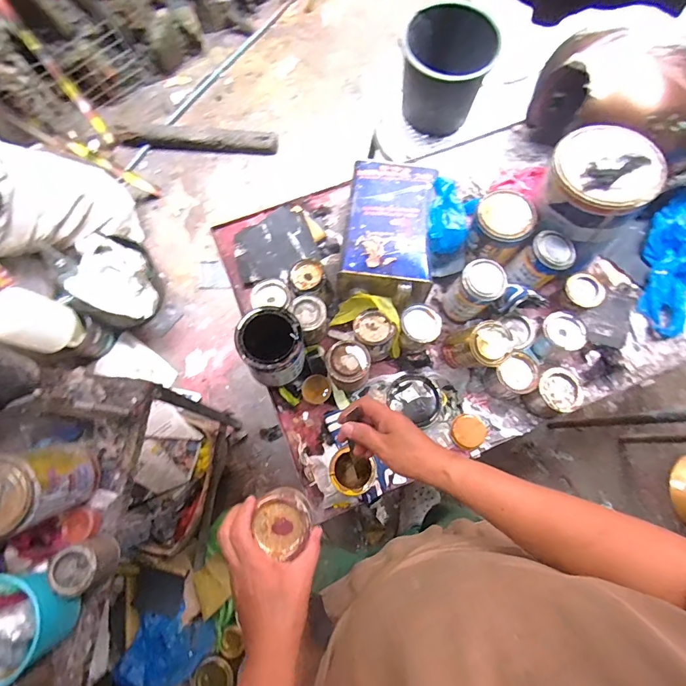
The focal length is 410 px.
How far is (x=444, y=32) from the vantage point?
999 mm

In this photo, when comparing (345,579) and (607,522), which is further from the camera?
(345,579)

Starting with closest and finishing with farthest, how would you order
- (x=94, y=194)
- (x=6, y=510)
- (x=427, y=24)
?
(x=6, y=510), (x=427, y=24), (x=94, y=194)

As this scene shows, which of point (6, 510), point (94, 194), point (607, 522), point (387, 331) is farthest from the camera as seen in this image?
point (94, 194)

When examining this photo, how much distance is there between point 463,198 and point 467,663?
31.29 inches

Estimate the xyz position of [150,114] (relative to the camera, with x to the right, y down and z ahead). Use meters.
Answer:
(-0.790, -0.934, 1.674)

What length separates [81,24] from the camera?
1493mm

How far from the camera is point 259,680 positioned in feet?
1.298

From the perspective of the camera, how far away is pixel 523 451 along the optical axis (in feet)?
4.447

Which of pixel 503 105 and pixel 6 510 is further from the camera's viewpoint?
pixel 503 105

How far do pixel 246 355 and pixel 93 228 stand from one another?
1.117 meters

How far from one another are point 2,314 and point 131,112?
100.4 centimetres

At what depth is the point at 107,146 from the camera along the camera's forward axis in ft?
5.308

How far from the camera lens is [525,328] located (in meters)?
0.711

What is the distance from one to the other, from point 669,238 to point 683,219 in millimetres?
38

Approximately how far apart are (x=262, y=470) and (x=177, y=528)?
349 millimetres

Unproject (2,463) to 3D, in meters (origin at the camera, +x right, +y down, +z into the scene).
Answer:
(-0.450, 0.159, 0.541)

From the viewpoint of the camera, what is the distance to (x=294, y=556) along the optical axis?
0.446 metres

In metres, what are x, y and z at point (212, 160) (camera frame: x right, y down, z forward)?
(-0.530, -0.742, 1.657)

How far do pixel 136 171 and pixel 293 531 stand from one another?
1619 millimetres

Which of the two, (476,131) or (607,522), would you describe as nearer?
(607,522)

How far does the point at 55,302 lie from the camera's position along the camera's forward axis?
1.214 meters

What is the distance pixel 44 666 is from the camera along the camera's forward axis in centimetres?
58.3
